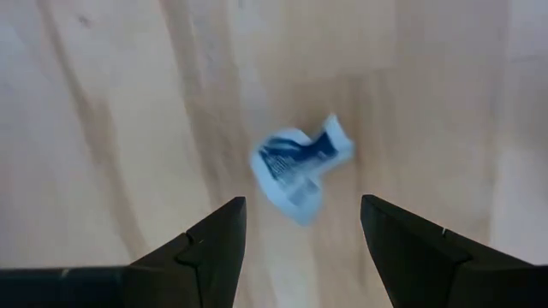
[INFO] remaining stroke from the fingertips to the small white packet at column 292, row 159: 1.8 centimetres.
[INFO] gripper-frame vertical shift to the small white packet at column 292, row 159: Up: 1.2 centimetres.
